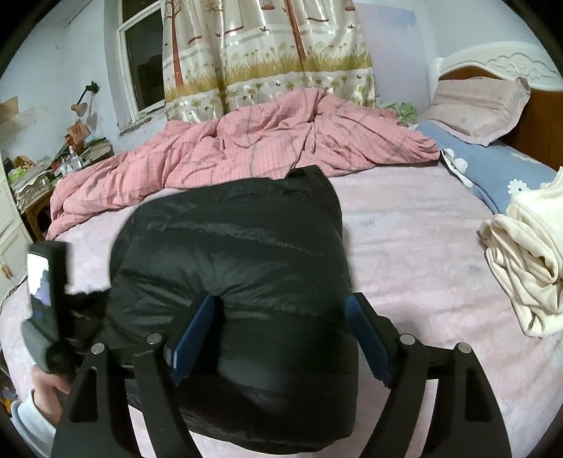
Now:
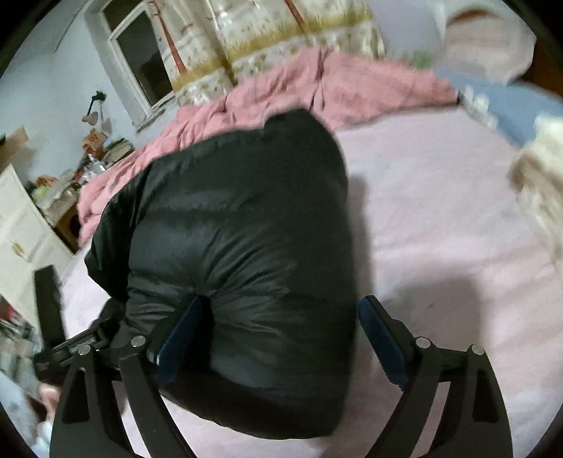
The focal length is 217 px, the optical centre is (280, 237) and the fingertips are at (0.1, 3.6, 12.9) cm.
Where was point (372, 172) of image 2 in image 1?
[359, 223]
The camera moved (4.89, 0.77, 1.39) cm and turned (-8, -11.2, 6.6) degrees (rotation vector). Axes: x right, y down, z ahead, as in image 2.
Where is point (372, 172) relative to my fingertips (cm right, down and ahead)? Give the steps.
In image 1: (359, 223)
Lens distortion: too large to triangulate
Estimated depth: about 27.1 cm
Right of the camera: about 12.7 cm
Down from the camera: about -9.0 cm
Offset = (right, down, depth) - fingertips = (12.7, -9.0, 27.1) - (0.1, 3.6, 12.9) = (12.6, -12.6, 14.2) cm
Between the fingers? no
